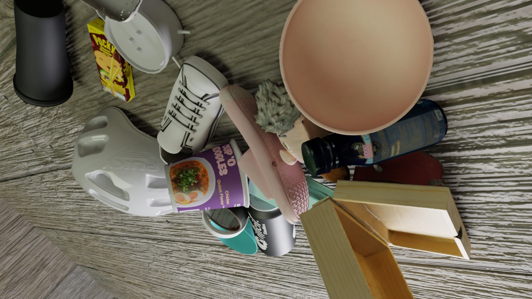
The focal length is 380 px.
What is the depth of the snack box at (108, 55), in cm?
67.7
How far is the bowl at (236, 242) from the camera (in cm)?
85.2
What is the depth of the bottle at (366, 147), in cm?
42.6
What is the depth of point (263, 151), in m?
0.52
